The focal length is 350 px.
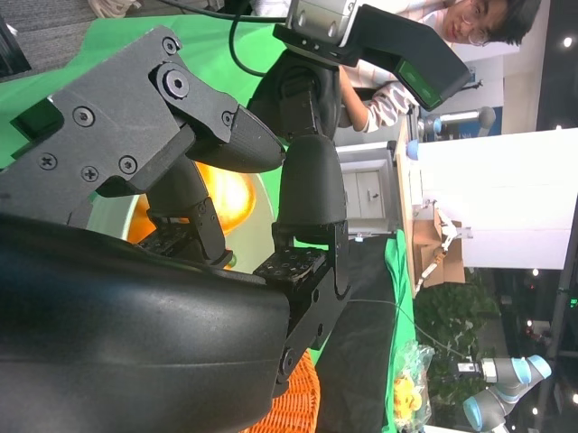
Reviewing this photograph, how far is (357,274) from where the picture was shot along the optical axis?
1311 millimetres

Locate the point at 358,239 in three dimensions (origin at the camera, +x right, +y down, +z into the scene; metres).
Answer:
(0.271, 0.099, 1.462)

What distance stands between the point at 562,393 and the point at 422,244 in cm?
488.5

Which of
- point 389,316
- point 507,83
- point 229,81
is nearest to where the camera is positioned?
point 229,81

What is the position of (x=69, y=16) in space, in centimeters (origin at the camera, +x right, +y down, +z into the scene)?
(-63.2, -56.3, 98.0)

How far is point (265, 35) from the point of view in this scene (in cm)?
57.5

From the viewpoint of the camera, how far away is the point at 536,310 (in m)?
5.240

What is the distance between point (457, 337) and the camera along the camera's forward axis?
15.337 ft

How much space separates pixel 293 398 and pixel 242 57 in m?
0.487

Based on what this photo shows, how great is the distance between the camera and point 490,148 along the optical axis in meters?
2.417

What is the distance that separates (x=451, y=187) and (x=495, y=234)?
0.504 m

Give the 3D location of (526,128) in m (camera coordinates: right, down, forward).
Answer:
(3.311, -1.243, 4.947)

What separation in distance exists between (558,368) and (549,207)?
168.19 inches

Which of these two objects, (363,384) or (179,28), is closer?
(179,28)

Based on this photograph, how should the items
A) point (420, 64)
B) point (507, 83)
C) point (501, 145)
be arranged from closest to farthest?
point (420, 64)
point (501, 145)
point (507, 83)

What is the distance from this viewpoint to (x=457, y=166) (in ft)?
8.313

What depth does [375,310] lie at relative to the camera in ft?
3.844

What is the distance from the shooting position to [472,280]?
16.390 ft

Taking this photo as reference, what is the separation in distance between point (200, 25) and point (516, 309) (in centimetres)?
628.9

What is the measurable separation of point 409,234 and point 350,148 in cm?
70.7

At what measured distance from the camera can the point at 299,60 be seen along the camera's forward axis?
0.335 m

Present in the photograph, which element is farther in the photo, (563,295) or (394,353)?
(563,295)

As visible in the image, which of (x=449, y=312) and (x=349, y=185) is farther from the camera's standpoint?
(x=449, y=312)
